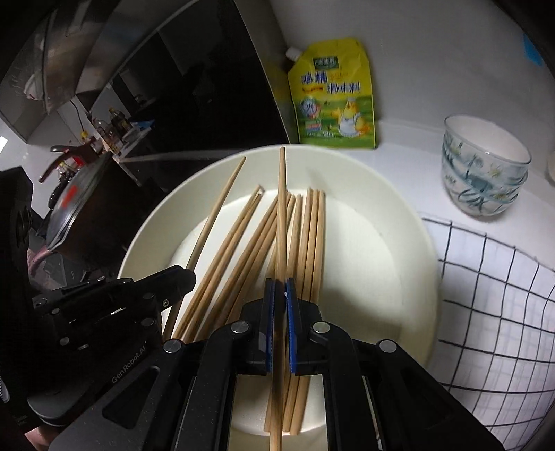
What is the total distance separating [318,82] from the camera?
247 millimetres

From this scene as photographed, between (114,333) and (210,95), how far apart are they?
348 mm

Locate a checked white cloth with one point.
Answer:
(486, 295)

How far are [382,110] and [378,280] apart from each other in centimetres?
25.5

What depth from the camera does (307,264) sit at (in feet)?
0.615

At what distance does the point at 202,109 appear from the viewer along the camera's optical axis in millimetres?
314

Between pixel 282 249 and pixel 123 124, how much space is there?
4.225 ft

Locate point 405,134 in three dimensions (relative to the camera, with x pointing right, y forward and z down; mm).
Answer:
(195, 259, -157)

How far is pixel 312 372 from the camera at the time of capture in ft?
0.220

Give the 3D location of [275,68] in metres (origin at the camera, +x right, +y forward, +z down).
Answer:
(-0.005, 0.228, -0.233)

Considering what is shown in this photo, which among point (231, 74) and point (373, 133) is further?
point (373, 133)

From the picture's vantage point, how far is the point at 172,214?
0.776ft

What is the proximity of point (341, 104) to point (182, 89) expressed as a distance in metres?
0.274

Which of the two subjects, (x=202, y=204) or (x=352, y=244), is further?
(x=202, y=204)

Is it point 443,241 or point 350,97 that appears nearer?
point 443,241

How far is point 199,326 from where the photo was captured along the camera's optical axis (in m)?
0.178

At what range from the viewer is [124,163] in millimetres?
686

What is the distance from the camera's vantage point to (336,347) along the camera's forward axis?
66 mm
